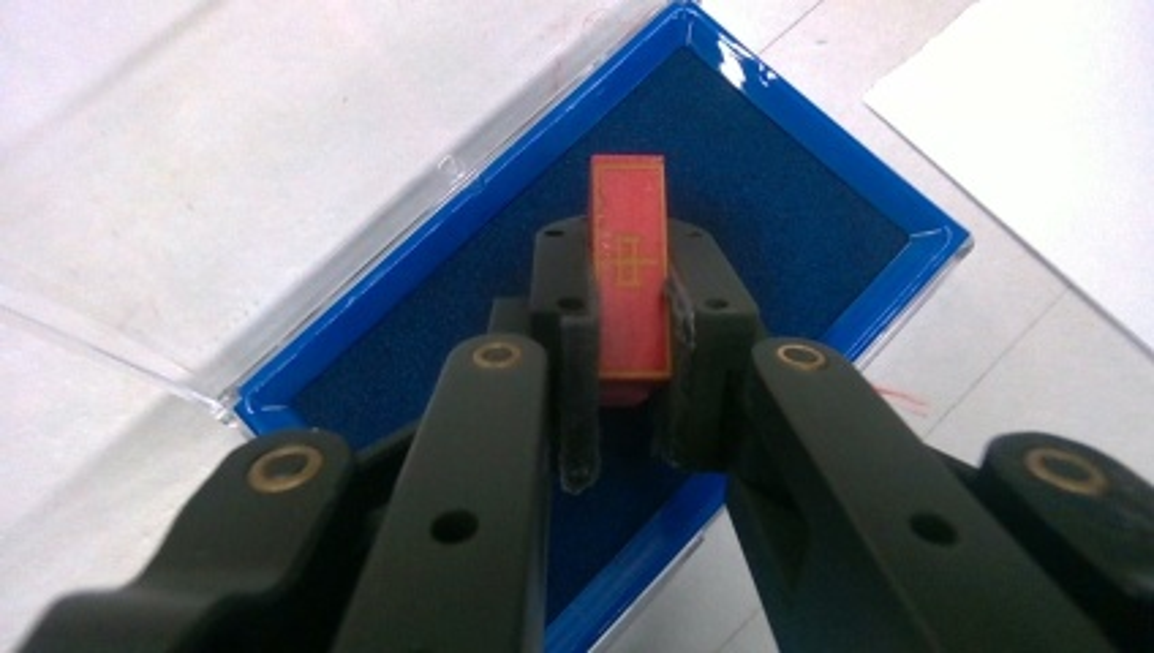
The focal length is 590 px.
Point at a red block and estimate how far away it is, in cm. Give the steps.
Position in the image: (627, 178)
Edges: (626, 155), (633, 378)
Span in pixels = √((633 − 626)² + (378 − 155)²) = 223 px
Actual span ≈ 3.8 cm
Distance from the camera = focal length × actual span / span in pixels = 590 × 3.8 / 223 = 10.1 cm
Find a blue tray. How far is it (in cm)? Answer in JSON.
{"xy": [839, 243], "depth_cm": 12.3}
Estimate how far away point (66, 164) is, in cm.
14.4
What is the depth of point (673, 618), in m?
0.121
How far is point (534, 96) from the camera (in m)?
0.147
